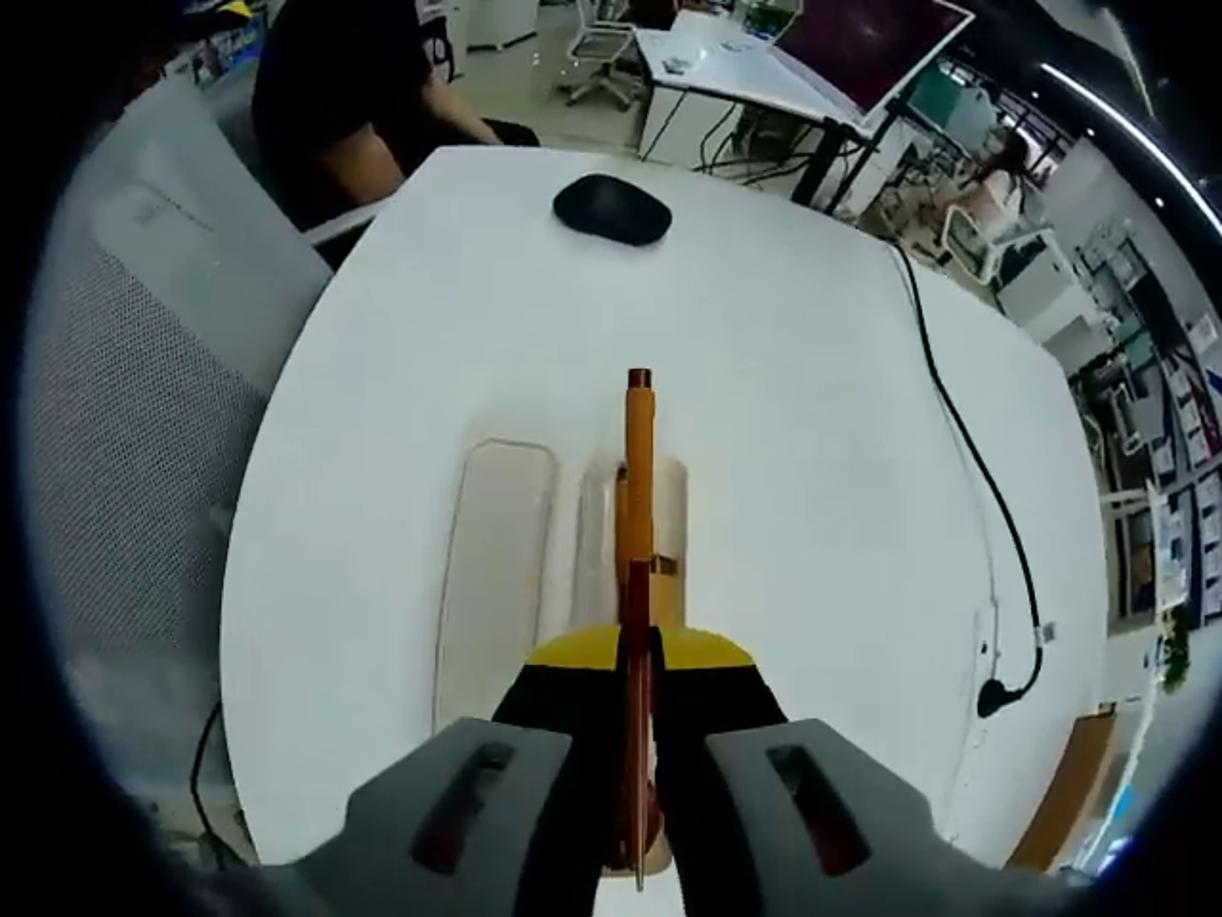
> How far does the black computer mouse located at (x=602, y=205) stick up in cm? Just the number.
3.0
